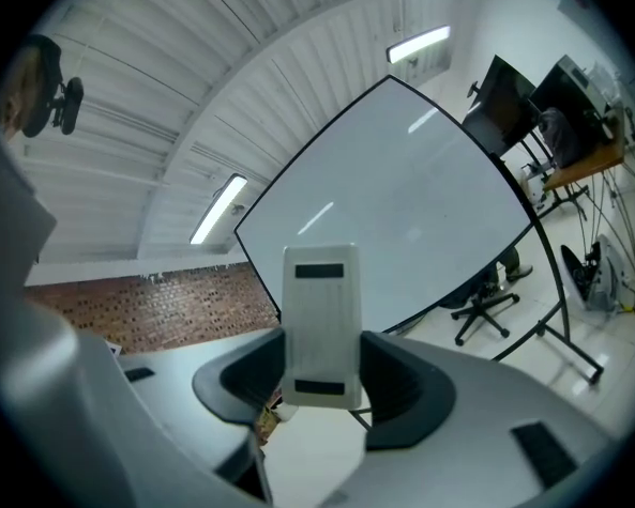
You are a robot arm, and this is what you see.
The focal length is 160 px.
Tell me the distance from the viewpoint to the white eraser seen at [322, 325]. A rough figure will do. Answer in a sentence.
Relative to the camera, the white eraser seen at [322, 325] sits at a depth of 10 cm.
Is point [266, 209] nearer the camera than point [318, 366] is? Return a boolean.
False
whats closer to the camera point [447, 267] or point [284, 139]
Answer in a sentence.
Of point [447, 267] and point [284, 139], nearest the camera position is point [447, 267].
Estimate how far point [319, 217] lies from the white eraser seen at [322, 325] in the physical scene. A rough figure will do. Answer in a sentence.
The actual distance between the white eraser seen at [322, 325] and point [319, 217] is close to 63 cm.
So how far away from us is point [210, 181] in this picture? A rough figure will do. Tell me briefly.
Along the camera's viewing axis, point [210, 181] is 174 cm out.
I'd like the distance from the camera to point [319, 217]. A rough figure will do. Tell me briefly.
The camera is separated from point [319, 217] by 69 cm.
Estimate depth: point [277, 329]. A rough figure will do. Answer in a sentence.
Relative to the camera, point [277, 329] sits at a depth of 10 cm.
